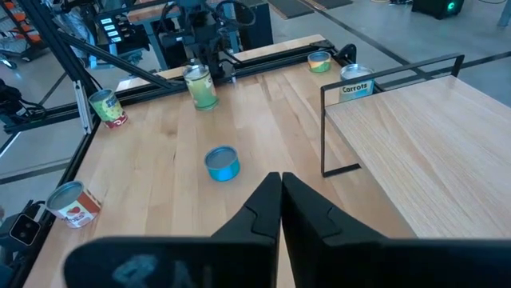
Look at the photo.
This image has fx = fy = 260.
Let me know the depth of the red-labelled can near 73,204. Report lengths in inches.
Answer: 17.4 inches
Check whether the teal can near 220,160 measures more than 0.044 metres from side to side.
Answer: yes
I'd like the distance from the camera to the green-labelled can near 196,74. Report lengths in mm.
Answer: 633 millimetres
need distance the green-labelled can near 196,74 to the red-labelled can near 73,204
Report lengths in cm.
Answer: 37.3 centimetres
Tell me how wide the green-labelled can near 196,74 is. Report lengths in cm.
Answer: 6.3 centimetres
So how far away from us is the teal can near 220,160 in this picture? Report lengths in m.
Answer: 0.500 metres
